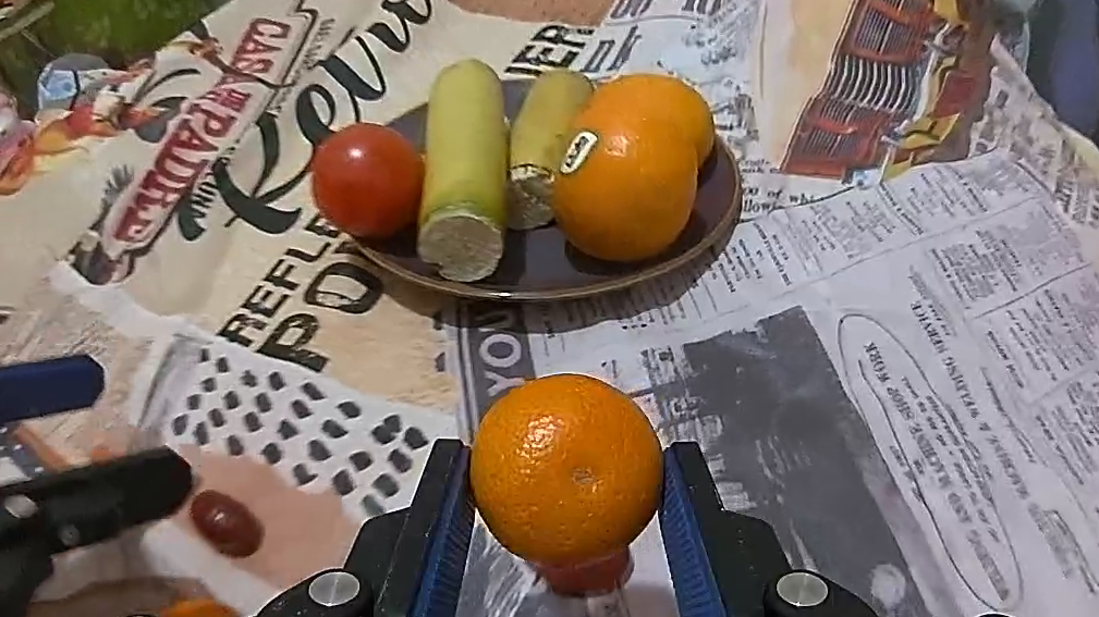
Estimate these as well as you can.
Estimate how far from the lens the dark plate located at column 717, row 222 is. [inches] 11.2 in
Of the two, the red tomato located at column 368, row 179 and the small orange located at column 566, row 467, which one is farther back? the red tomato
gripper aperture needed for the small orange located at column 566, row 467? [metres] 0.033 m
